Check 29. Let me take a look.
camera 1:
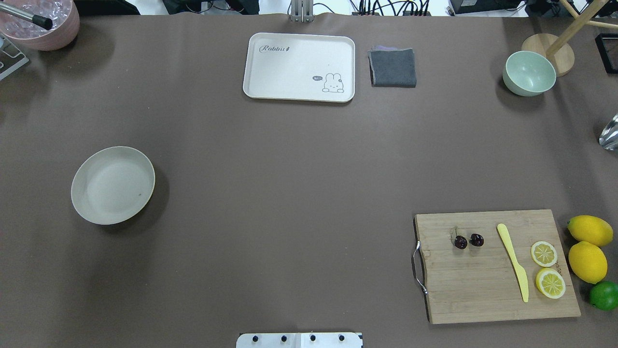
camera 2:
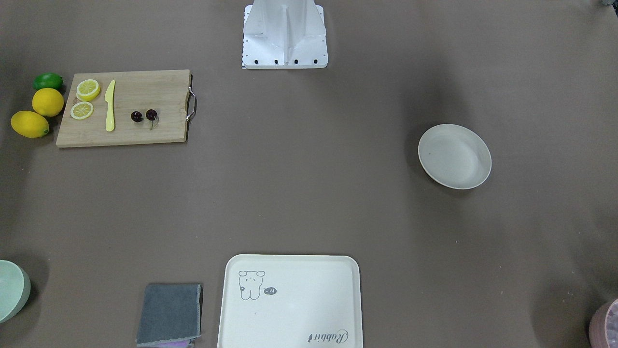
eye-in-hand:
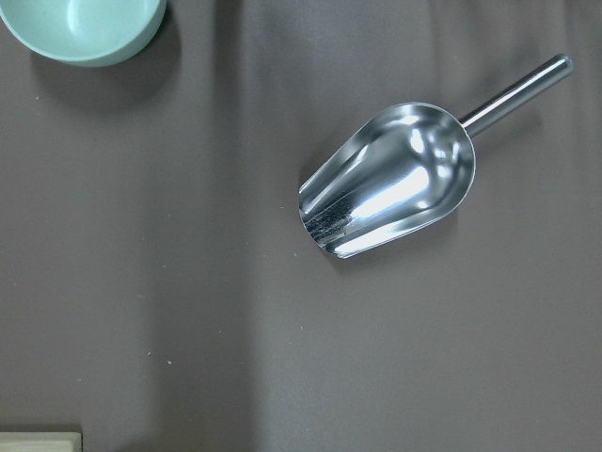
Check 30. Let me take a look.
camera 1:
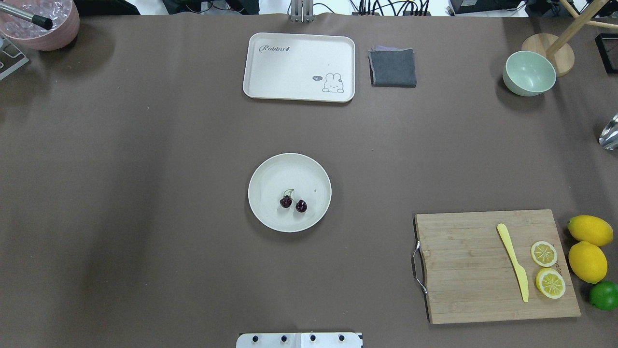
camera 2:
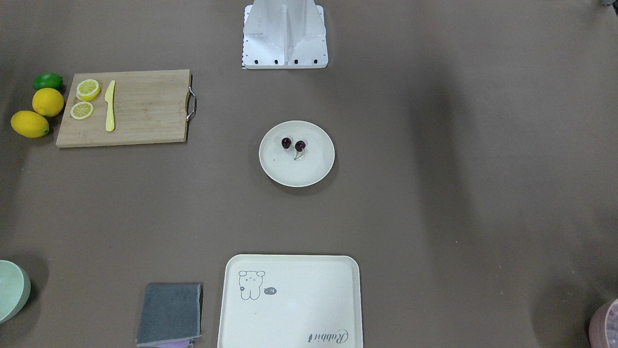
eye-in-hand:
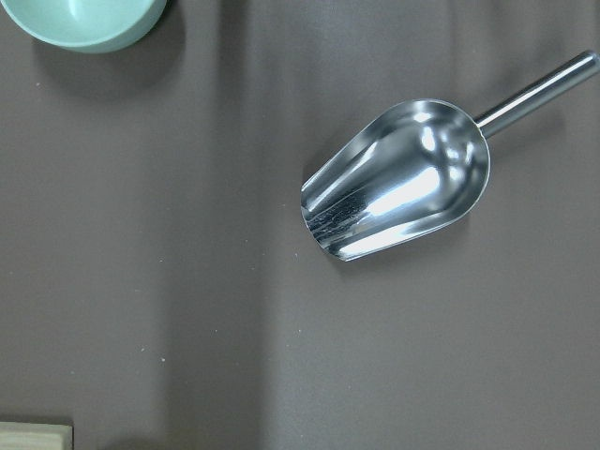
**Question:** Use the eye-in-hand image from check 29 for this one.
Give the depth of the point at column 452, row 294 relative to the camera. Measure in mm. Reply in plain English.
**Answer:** The camera sees the point at column 452, row 294 at a depth of 379 mm.

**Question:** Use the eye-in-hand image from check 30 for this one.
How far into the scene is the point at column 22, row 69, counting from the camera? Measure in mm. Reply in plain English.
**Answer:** Judging by eye, the point at column 22, row 69 is 381 mm from the camera.

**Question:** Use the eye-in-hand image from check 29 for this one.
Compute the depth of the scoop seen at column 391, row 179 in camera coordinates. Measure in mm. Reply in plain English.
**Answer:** The image puts the scoop seen at column 391, row 179 at a depth of 360 mm.

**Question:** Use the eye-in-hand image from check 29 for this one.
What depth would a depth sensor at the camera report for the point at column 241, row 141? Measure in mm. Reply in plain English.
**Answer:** The point at column 241, row 141 is at a depth of 387 mm.

